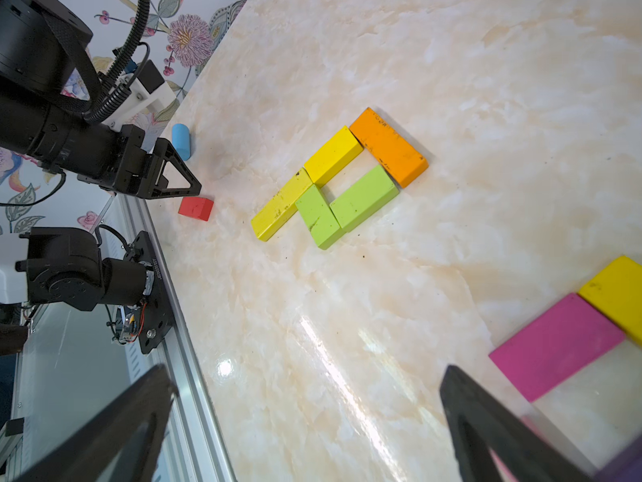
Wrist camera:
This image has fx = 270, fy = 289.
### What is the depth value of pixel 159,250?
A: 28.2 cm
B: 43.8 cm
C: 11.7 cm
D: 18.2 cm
B

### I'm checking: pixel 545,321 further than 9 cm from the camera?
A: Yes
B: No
A

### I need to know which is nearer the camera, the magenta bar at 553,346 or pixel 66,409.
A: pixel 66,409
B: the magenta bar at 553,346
B

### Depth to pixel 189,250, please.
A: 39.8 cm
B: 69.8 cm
A

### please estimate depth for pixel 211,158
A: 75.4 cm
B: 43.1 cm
B

